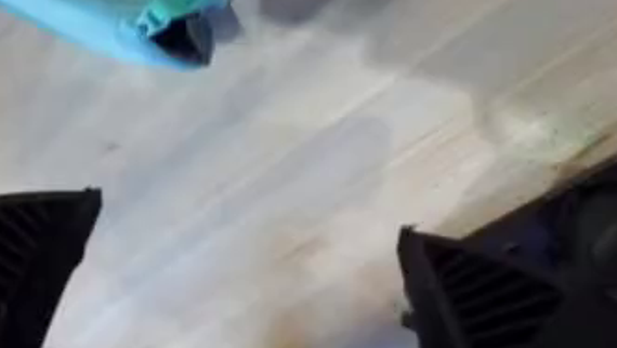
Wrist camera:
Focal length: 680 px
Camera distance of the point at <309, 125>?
It's roughly 397 mm from the lens.
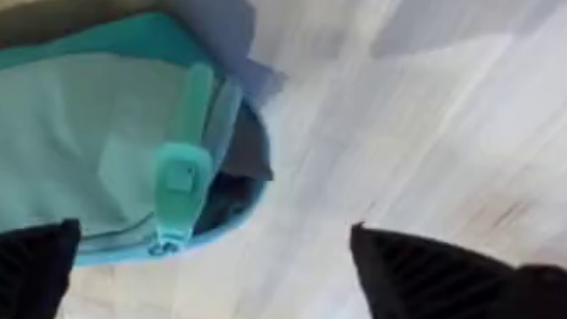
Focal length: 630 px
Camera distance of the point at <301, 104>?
It's roughly 274 mm from the lens.
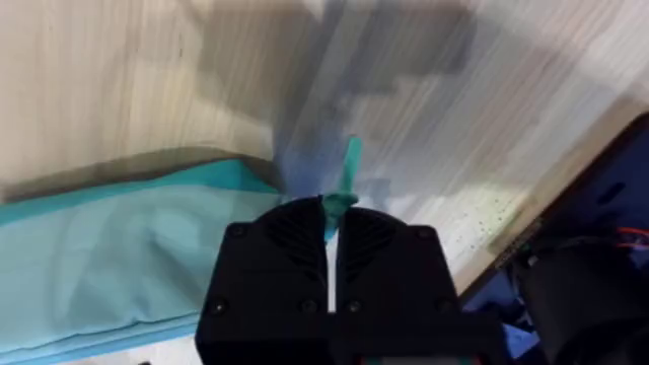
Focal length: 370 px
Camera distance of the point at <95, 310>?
It's roughly 192 mm from the lens.
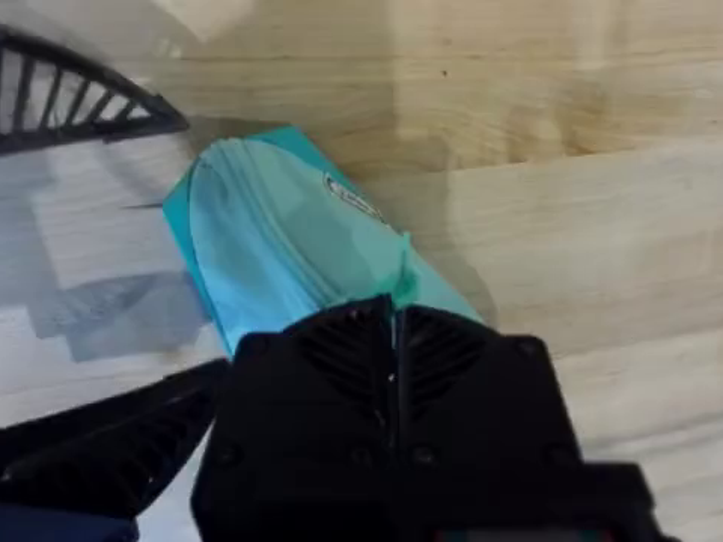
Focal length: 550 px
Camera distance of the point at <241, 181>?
It's roughly 223 mm from the lens.
